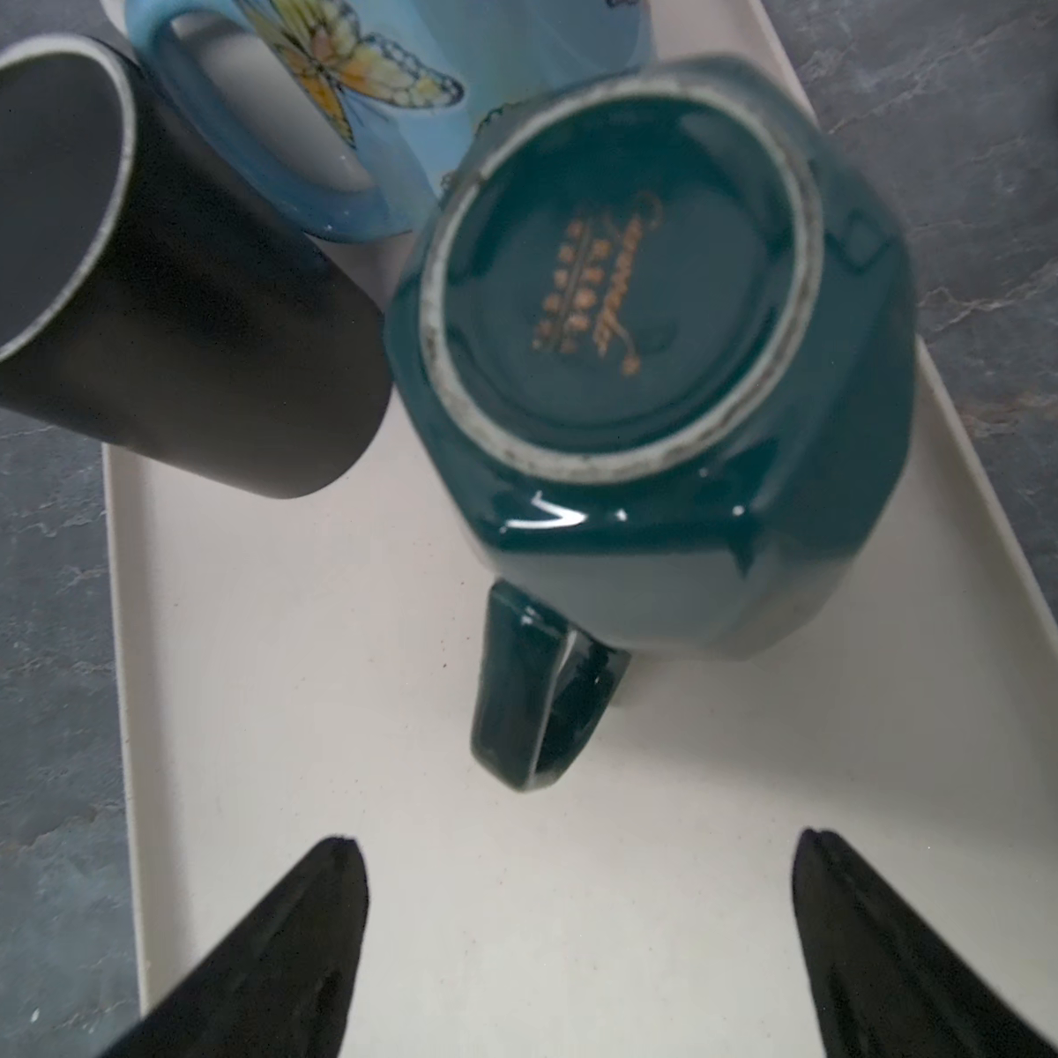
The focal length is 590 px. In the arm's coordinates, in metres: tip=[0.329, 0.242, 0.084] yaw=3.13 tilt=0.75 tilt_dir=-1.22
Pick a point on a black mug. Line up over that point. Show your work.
Black mug: at (93, 284)
Where the gripper would land: (652, 782)
Offset right in the image ≈ -0.093 m
Offset up in the image ≈ 0.101 m
Image right, in the arm's axes = (cos(yaw), sin(yaw)) = (cos(3.13), sin(3.13)) = (-1.000, 0.012)
Image up, in the arm's axes = (-sin(yaw), cos(yaw)) = (-0.012, -1.000)
Move = offset right × image right + offset up × image up = -0.093 × (-1.000, 0.012) + 0.101 × (-0.012, -1.000) = (0.092, -0.102) m
Goal = tip + move = (0.329, 0.242) + (0.092, -0.102) = (0.421, 0.140) m
Distance to move = √(0.092² + (-0.102)²) = 0.137 m
Lined up already (within 0.02 m)? 0.137 ≥ 0.02, so no
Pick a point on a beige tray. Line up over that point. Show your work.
Beige tray: at (581, 920)
Where the gripper would land: (652, 782)
Offset right in the image ≈ -0.021 m
Offset up in the image ≈ -0.033 m
Image right, in the arm's axes = (cos(yaw), sin(yaw)) = (cos(3.13), sin(3.13)) = (-1.000, 0.012)
Image up, in the arm's axes = (-sin(yaw), cos(yaw)) = (-0.012, -1.000)
Move = offset right × image right + offset up × image up = -0.021 × (-1.000, 0.012) + (-0.033) × (-0.012, -1.000) = (0.021, 0.033) m
Goal = tip + move = (0.329, 0.242) + (0.021, 0.033) = (0.350, 0.275) m
Distance to move = √(0.021² + 0.033²) = 0.039 m
Lined up already (within 0.02 m)? 0.039 ≥ 0.02, so no
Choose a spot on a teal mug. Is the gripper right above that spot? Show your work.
Teal mug: at (651, 314)
Where the gripper would land: (652, 782)
Offset right in the image ≈ 0.022 m
Offset up in the image ≈ 0.064 m
Image right, in the arm's axes = (cos(yaw), sin(yaw)) = (cos(3.13), sin(3.13)) = (-1.000, 0.012)
Image up, in the arm's axes = (-sin(yaw), cos(yaw)) = (-0.012, -1.000)
Move = offset right × image right + offset up × image up = 0.022 × (-1.000, 0.012) + 0.064 × (-0.012, -1.000) = (-0.023, -0.064) m
Goal = tip + move = (0.329, 0.242) + (-0.023, -0.064) = (0.306, 0.178) m
Distance to move = √((-0.023)² + (-0.064)²) = 0.068 m
Lined up (within 0.02 m)? 0.068 ≥ 0.02, so no
